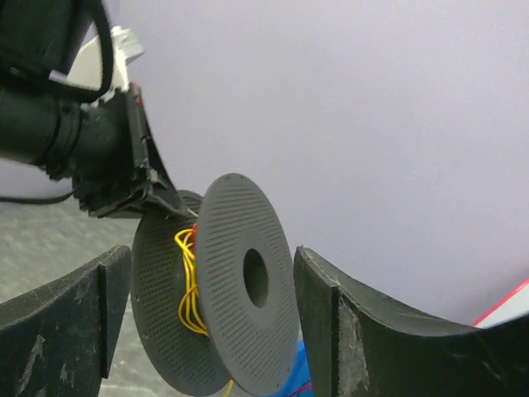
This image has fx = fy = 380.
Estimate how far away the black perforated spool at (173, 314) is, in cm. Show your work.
True span ≈ 15.8 cm
Edges: (151, 214), (192, 395)
Span in pixels = sqrt((192 - 151)^2 + (395 - 214)^2) = 186 px
Distance = focal length * true span / span in pixels = 380 * 15.8 / 186 = 32.3 cm
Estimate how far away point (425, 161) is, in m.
0.650
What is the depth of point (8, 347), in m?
0.066
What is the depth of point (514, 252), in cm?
62.5
